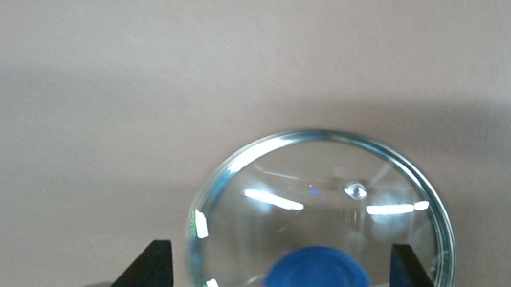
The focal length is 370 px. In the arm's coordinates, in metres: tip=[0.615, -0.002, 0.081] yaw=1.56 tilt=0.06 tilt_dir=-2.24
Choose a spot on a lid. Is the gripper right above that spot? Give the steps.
Lid: at (297, 220)
Where the gripper would land: (295, 211)
Error right in the image ≈ 0.001 m
Error up in the image ≈ -0.006 m
Image right, in the arm's axes = (cos(yaw), sin(yaw)) = (cos(1.56), sin(1.56)) = (0.011, 1.000)
Image up, in the arm's axes = (-sin(yaw), cos(yaw)) = (-1.000, 0.011)
Move = error right × image right + error up × image up = 0.001 × (0.011, 1.000) + (-0.006) × (-1.000, 0.011) = (0.006, 0.001) m
Goal = tip + move = (0.615, -0.002) + (0.006, 0.001) = (0.621, -0.001) m
Distance to move = √(0.006² + 0.001²) = 0.006 m
Lined up (within 0.02 m)? 0.006 < 0.02, so yes
